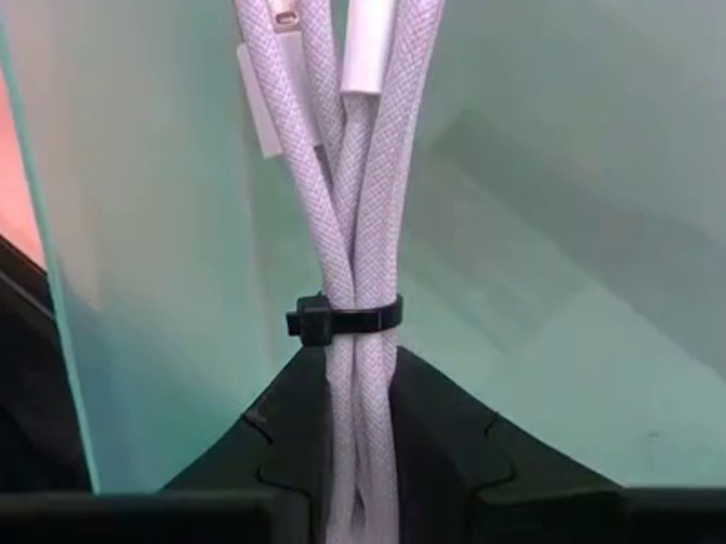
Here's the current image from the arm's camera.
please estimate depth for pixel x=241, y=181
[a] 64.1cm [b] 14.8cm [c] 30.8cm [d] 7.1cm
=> b
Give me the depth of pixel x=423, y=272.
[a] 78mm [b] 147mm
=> b
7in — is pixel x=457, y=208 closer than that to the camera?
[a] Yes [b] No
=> a
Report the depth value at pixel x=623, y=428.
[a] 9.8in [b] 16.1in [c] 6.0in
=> c
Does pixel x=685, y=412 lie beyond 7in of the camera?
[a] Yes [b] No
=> b
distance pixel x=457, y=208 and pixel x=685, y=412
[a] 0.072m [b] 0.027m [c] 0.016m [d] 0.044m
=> a
